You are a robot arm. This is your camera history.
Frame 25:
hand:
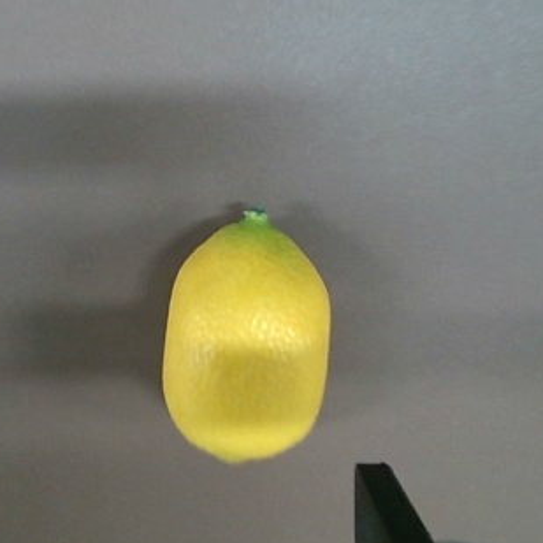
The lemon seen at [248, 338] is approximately 6 cm in width.
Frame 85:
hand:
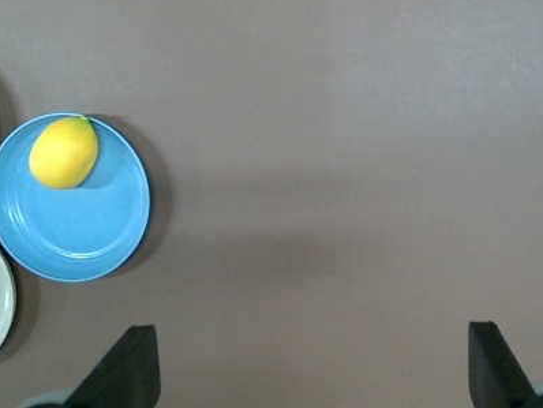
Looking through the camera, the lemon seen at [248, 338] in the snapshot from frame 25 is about 23 cm away.
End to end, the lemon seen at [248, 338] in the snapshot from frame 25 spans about 10 cm.
